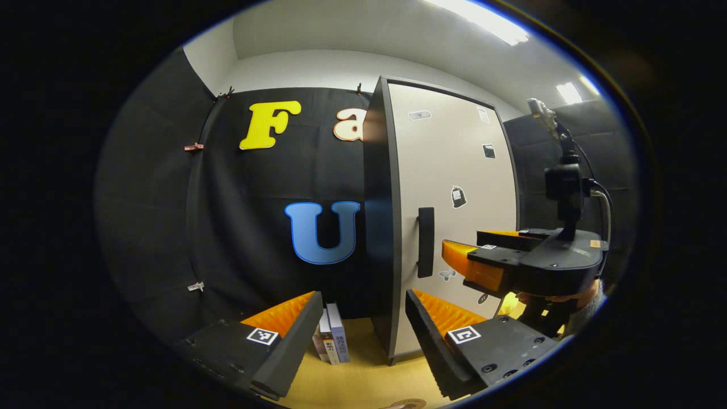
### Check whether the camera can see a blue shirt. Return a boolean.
false

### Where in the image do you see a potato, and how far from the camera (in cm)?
not in this picture

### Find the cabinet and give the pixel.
(x=454, y=170)

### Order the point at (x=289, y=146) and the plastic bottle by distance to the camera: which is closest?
plastic bottle not found

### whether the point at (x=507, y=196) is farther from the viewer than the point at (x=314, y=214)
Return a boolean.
false

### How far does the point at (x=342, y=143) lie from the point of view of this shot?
approximately 79.8 cm

